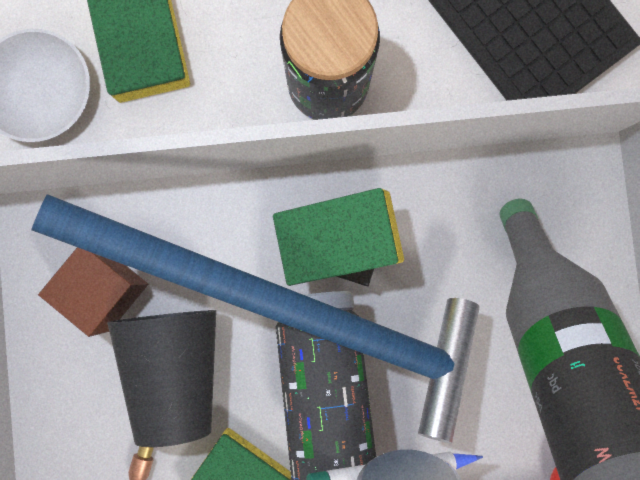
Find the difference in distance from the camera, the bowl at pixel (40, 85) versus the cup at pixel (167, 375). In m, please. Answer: 0.096
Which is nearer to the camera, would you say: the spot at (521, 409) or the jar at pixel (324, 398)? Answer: jar at pixel (324, 398)
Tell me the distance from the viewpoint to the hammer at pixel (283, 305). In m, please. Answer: 0.451
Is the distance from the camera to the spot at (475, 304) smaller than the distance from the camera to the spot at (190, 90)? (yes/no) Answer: Yes.
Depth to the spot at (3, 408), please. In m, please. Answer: 0.574
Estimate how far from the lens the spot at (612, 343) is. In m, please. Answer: 0.423
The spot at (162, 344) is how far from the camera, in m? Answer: 0.504
